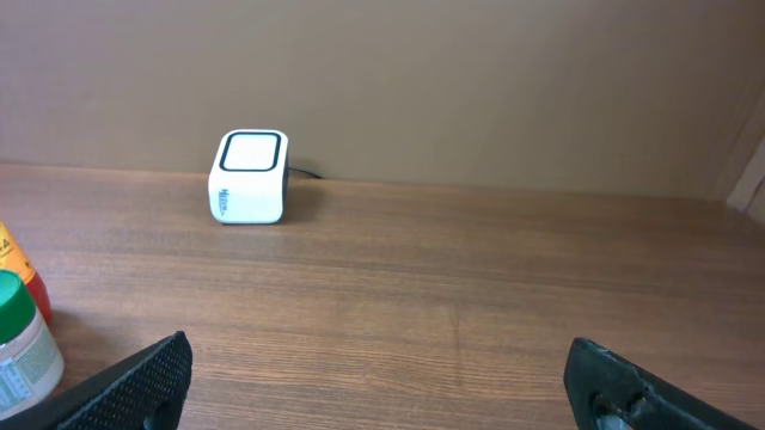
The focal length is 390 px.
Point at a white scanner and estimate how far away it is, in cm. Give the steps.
Location: (248, 173)
Endpoints: (209, 176), (287, 176)
Size in the image = 287 − 209 = 78 px
Real size ≈ 9.4 cm
Distance = focal length × real size ÷ size in the image = 390 × 9.4 ÷ 78 = 47.0 cm
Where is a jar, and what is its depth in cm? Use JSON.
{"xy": [30, 354], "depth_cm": 23.7}
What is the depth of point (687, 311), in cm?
38.3
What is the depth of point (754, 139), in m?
0.584
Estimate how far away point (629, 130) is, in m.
0.584
